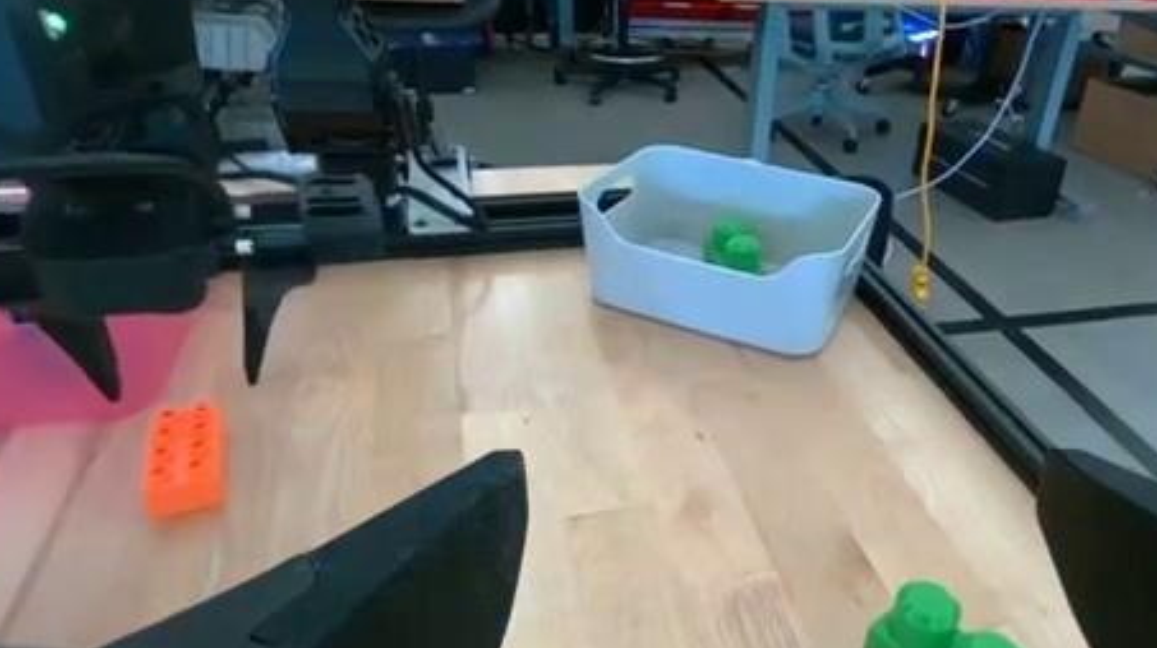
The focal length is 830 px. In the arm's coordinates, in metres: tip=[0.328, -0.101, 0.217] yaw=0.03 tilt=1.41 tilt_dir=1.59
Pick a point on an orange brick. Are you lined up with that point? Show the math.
Orange brick: at (185, 463)
Spot straight below the gripper: below the image
Offset right in the image ≈ -0.257 m
Offset up in the image ≈ 0.233 m
Image right, in the arm's axes = (cos(yaw), sin(yaw)) = (cos(0.03), sin(0.03)) = (1.000, 0.030)
Image up, in the arm's axes = (-sin(yaw), cos(yaw)) = (-0.030, 1.000)
Move = offset right × image right + offset up × image up = -0.257 × (1.000, 0.030) + 0.233 × (-0.030, 1.000) = (-0.264, 0.225) m
New position = tip + move = (0.328, -0.101) + (-0.264, 0.225) = (0.064, 0.124) m
Distance to move = √((-0.264)² + 0.225²) = 0.347 m
Lined up (within 0.02 m)? 0.347 ≥ 0.02, so no
